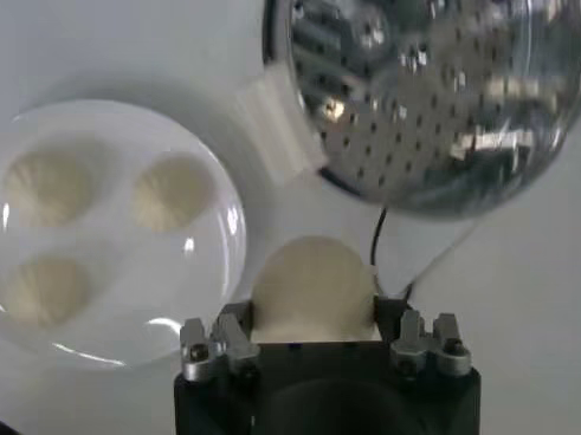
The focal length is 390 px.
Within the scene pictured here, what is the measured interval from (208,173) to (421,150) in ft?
0.808

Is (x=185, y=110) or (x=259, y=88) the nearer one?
(x=259, y=88)

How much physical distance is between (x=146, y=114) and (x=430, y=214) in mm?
320

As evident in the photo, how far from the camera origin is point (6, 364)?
1.546ft

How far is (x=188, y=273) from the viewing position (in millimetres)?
506

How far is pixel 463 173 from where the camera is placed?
394 mm

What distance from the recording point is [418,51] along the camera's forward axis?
373mm

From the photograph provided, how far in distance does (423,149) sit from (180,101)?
0.283 metres

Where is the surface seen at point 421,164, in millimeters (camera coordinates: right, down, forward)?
(137, -55, 400)

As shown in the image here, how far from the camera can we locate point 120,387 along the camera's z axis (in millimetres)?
516

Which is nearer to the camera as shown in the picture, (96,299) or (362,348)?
(362,348)

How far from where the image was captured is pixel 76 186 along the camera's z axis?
17.44 inches

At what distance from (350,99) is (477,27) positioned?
15.3 cm

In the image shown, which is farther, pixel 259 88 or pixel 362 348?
pixel 259 88

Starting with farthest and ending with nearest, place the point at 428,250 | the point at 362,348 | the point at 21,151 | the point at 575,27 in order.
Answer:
the point at 428,250
the point at 21,151
the point at 575,27
the point at 362,348

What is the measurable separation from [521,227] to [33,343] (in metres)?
0.731

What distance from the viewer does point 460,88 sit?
1.290 ft

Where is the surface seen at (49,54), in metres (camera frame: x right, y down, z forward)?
(-0.255, -0.172, 0.422)

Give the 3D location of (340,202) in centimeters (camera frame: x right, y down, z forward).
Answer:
(7.1, -2.1, 55.1)

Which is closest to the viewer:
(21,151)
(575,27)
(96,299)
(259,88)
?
(259,88)

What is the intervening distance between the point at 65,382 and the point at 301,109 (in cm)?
45.7

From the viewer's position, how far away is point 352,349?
16.4 cm

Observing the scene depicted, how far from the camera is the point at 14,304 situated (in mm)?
445
